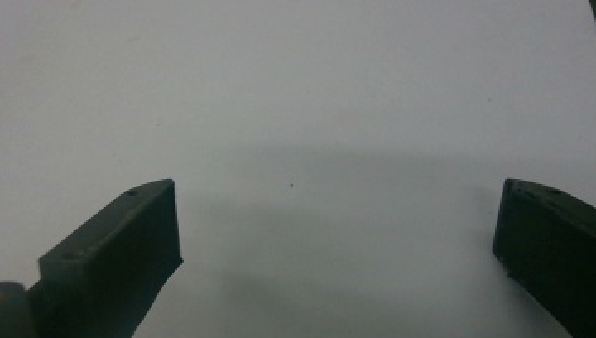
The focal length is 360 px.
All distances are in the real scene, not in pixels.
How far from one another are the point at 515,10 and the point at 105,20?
0.646ft

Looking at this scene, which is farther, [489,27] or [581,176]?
[489,27]

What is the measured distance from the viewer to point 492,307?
93 mm

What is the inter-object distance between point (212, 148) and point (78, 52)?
0.105 metres

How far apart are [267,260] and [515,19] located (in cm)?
13.4

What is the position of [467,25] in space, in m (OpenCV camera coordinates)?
(0.068, -0.058, 0.144)

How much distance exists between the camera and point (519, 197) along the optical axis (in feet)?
0.253

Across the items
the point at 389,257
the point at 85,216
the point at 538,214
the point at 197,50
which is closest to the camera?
the point at 538,214

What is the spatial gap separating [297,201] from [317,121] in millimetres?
32

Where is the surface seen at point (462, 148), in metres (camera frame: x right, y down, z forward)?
(0.054, -0.007, 0.117)

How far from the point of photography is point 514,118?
11.9 cm

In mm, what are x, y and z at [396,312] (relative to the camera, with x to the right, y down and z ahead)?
(27, 39, 96)

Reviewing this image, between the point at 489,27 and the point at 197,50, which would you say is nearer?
the point at 489,27

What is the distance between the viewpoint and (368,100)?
134 millimetres

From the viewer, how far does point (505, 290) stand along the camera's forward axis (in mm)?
94

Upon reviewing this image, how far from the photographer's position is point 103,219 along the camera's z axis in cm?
7.1

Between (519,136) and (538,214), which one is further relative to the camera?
(519,136)

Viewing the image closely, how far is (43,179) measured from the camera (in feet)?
0.469

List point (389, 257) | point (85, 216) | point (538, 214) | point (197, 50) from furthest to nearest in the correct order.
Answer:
point (197, 50)
point (85, 216)
point (389, 257)
point (538, 214)

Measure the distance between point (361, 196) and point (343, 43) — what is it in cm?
7.1

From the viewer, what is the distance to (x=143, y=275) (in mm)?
76

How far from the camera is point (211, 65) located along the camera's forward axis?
159 mm

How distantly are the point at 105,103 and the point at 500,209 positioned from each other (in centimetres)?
15.7
